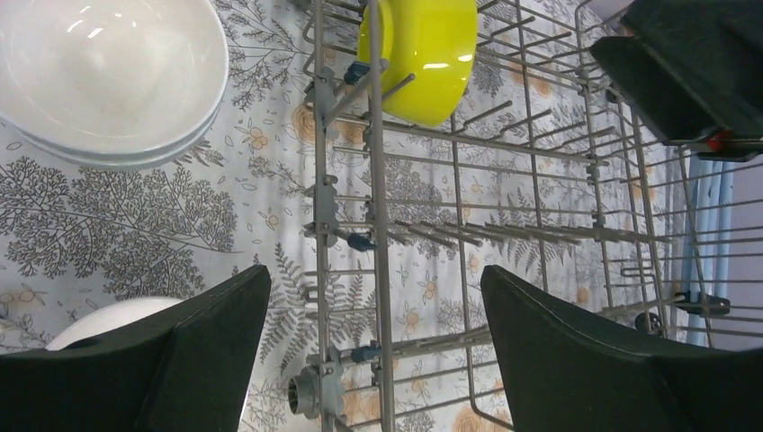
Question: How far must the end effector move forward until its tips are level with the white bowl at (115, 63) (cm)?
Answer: 12.8

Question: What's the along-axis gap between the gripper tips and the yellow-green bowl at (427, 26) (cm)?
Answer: 16.4

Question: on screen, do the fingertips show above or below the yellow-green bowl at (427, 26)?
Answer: below

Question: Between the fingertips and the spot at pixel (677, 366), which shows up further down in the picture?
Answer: the spot at pixel (677, 366)

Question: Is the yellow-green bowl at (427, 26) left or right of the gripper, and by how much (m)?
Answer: right 0.029

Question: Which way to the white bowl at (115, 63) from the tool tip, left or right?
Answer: left

